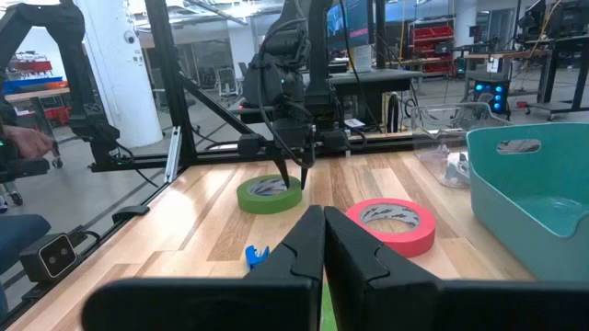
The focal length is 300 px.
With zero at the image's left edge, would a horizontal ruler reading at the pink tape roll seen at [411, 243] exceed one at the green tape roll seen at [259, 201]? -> Yes
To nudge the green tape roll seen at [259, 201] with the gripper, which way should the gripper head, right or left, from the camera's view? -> Left
